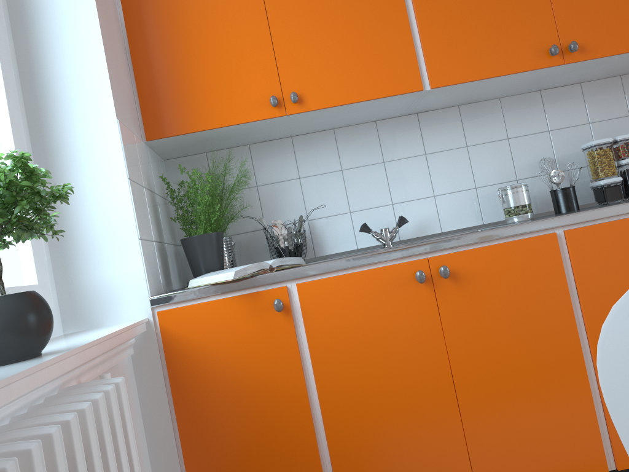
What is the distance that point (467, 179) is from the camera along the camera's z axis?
237cm

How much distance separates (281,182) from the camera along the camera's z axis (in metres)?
2.34

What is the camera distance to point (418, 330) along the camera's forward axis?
166cm

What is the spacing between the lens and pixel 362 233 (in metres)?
2.34

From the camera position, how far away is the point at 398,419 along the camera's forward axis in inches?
64.5

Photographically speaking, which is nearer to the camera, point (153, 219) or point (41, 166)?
point (41, 166)

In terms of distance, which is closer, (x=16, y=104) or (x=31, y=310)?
(x=31, y=310)

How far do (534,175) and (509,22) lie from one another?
2.24 feet

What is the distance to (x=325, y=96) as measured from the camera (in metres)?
2.00

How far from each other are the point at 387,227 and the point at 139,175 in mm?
1080

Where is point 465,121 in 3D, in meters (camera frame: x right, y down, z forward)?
(0.73, -0.48, 2.39)

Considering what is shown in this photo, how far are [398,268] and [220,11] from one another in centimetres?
115

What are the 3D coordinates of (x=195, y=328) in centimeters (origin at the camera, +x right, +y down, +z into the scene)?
(-31, 30, 163)

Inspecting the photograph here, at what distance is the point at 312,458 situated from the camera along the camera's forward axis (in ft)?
5.32

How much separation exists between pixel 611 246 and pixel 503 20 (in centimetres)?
93

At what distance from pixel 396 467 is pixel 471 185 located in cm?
126

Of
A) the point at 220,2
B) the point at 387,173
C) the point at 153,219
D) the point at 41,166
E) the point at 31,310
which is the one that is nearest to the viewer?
the point at 31,310

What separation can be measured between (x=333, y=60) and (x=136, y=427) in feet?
4.61

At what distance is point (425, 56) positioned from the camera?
2028mm

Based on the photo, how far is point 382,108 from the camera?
2177mm

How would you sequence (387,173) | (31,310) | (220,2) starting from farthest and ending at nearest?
(387,173) > (220,2) > (31,310)

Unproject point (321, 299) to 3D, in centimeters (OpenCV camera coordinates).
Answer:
(7, 21, 165)

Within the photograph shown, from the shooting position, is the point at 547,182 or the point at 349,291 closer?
the point at 349,291
